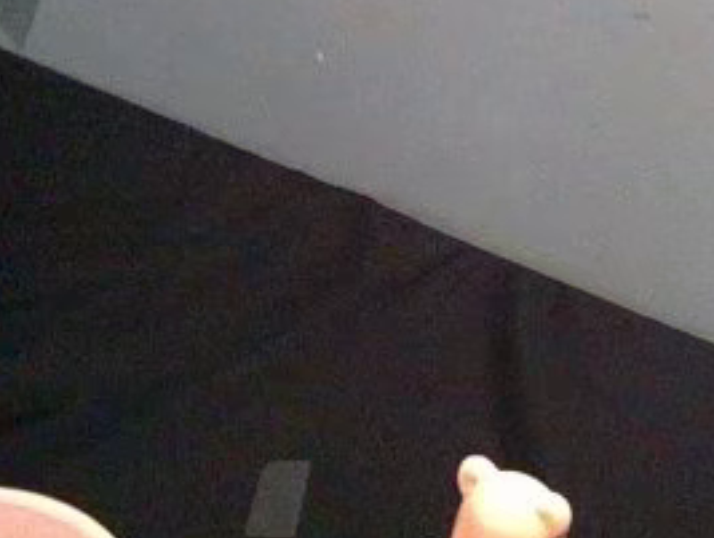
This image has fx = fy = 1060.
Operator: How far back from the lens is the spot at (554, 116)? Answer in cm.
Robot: 49.2
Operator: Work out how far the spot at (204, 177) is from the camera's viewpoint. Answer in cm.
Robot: 63.3
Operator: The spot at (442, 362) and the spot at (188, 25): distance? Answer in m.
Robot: 0.317
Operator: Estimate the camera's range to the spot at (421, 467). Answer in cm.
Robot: 40.9
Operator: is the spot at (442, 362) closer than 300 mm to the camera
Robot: No
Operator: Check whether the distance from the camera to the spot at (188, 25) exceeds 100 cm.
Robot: No
